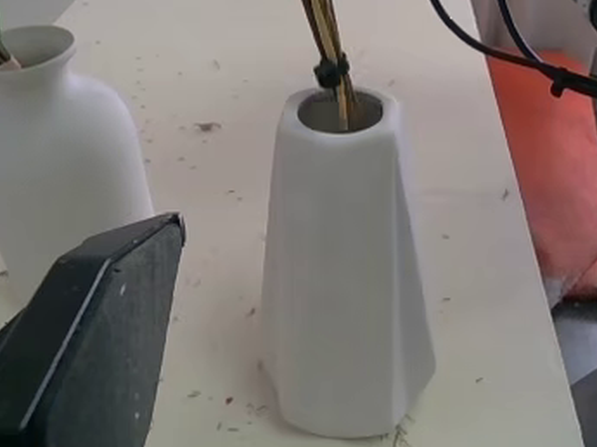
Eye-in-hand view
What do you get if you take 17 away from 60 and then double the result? You get 86, since 60 minus 17 is 43 and twice 43 is 86.
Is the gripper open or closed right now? Can't tell from this view
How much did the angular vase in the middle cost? Can't tell from the photo
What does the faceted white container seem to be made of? Possibly ceramic
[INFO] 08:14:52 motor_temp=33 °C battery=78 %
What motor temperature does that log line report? The log line reports a motor temperature of 33 °C.
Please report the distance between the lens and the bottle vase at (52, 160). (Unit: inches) Roughly 11.3in.
